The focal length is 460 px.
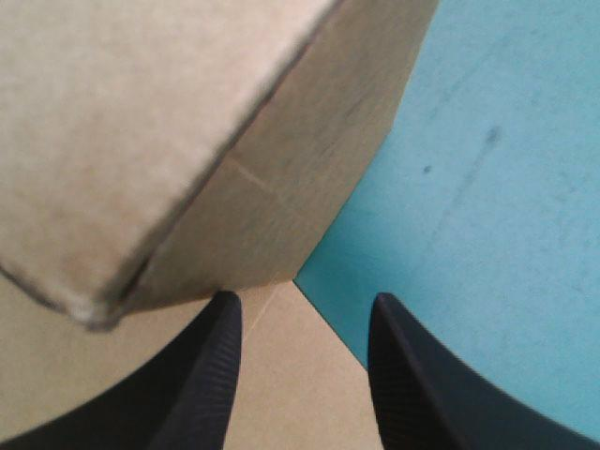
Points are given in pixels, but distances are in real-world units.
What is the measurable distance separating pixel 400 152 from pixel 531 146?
0.065 m

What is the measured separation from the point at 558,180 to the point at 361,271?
0.109 m

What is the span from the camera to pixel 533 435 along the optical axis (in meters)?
0.063

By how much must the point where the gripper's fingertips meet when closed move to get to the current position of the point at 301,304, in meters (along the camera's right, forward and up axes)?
(0.000, 0.124, -0.022)

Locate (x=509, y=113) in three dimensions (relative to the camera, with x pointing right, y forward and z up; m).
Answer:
(0.108, 0.240, 0.046)

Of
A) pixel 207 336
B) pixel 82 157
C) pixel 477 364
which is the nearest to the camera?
pixel 82 157

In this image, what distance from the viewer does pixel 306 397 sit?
0.244 meters

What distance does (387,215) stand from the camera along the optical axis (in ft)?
0.800

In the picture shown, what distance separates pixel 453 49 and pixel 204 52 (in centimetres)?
20.7

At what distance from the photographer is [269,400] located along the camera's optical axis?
0.805 ft

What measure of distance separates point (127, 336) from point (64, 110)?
20.9 cm

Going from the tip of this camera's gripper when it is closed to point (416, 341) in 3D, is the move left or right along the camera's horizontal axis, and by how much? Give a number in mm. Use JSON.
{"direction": "right", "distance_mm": 22}

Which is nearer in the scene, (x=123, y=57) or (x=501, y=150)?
(x=123, y=57)

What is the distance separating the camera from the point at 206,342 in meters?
0.091

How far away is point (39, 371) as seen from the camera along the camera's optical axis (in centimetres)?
25.9

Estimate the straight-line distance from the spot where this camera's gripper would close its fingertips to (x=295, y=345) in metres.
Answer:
0.130

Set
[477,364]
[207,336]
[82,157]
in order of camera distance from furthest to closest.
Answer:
1. [477,364]
2. [207,336]
3. [82,157]

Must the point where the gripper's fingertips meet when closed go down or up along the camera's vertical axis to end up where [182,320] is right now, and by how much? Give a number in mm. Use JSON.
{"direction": "down", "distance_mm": 31}

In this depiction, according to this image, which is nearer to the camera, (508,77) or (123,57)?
(123,57)

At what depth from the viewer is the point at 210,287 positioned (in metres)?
0.107

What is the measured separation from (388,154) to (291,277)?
0.084m

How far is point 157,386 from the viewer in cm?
7.6

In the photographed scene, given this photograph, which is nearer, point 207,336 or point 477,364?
point 207,336

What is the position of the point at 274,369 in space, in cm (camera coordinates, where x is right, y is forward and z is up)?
(-1.3, 24.6, -8.8)

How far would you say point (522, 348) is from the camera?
234 millimetres

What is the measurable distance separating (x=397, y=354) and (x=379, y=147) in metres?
0.166

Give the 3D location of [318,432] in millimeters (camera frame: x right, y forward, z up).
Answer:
(10, 242, -119)
